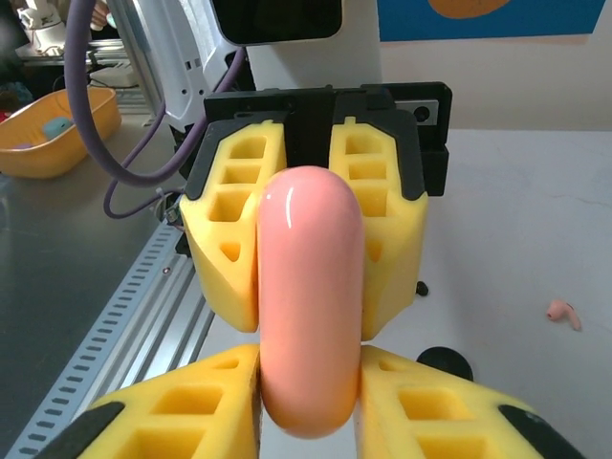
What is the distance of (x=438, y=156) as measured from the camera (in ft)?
0.477

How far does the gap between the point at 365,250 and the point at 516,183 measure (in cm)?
53.6

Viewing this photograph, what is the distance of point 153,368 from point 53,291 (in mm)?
194

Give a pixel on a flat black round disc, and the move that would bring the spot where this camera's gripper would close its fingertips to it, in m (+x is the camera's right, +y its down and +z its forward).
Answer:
[445, 362], offset (0.124, 0.085, 0.236)

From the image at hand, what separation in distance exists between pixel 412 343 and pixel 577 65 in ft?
1.891

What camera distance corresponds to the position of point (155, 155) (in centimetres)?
66.4

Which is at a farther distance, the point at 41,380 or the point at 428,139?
the point at 41,380

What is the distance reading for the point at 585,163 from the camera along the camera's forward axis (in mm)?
551

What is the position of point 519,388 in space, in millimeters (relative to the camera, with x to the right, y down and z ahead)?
(191, 142, 327)

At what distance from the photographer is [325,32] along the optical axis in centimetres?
13.0

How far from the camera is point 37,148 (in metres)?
0.606

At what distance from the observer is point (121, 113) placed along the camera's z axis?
822 millimetres

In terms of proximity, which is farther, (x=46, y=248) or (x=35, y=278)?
(x=46, y=248)

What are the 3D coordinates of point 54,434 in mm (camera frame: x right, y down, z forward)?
(-223, 186, 334)

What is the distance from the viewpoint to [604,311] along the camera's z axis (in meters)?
0.374

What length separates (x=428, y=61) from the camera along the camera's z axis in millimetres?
653

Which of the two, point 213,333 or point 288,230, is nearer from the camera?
point 288,230

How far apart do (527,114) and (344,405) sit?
772mm
